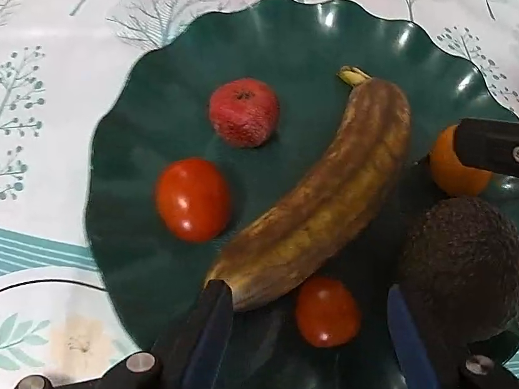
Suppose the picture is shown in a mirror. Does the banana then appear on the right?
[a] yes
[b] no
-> b
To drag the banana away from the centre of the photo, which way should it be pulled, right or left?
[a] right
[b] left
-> a
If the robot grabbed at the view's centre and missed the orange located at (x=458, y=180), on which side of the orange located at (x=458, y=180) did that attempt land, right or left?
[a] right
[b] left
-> b
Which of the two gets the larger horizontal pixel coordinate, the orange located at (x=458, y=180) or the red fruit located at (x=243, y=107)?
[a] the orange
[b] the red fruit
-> a
